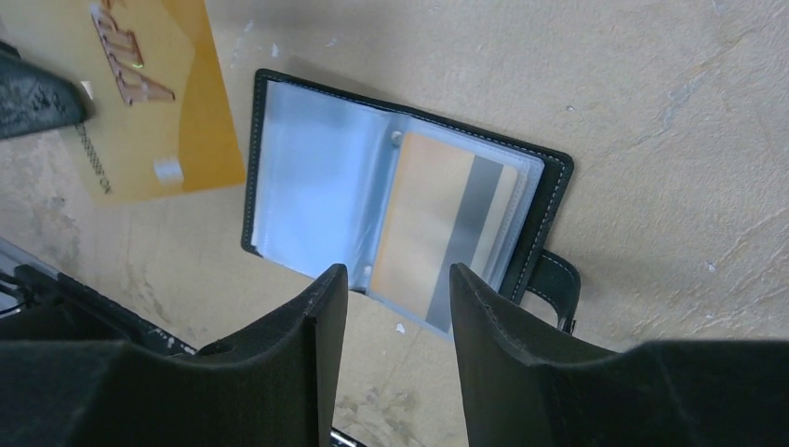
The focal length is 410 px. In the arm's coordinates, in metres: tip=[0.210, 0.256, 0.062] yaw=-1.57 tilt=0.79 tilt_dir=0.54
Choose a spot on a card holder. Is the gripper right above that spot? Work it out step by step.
Card holder: at (395, 193)
Going straight down, the gripper lands at: (440, 244)
Offset right in the picture ≈ -0.023 m
Offset up in the picture ≈ 0.022 m
Picture right, in the arm's axes = (cos(yaw), sin(yaw)) = (cos(-1.57), sin(-1.57)) = (0.001, -1.000)
Picture up, in the arm's axes = (-sin(yaw), cos(yaw)) = (1.000, 0.001)
Move = offset right × picture right + offset up × picture up = -0.023 × (0.001, -1.000) + 0.022 × (1.000, 0.001) = (0.022, 0.023) m
New position = tip + move = (0.210, 0.256) + (0.022, 0.023) = (0.232, 0.279) m
Distance to move = √(0.022² + 0.023²) = 0.032 m
Lined up (within 0.02 m)? 0.032 ≥ 0.02, so no
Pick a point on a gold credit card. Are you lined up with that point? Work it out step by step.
Gold credit card: at (129, 48)
Going straight down, the gripper lands at: (440, 244)
Offset right in the picture ≈ -0.070 m
Offset up in the picture ≈ 0.076 m
Picture right, in the arm's axes = (cos(yaw), sin(yaw)) = (cos(-1.57), sin(-1.57)) = (0.001, -1.000)
Picture up, in the arm's axes = (-sin(yaw), cos(yaw)) = (1.000, 0.001)
Move = offset right × picture right + offset up × picture up = -0.070 × (0.001, -1.000) + 0.076 × (1.000, 0.001) = (0.076, 0.070) m
New position = tip + move = (0.210, 0.256) + (0.076, 0.070) = (0.286, 0.326) m
Distance to move = √(0.076² + 0.070²) = 0.103 m
Lined up (within 0.02 m)? 0.103 ≥ 0.02, so no
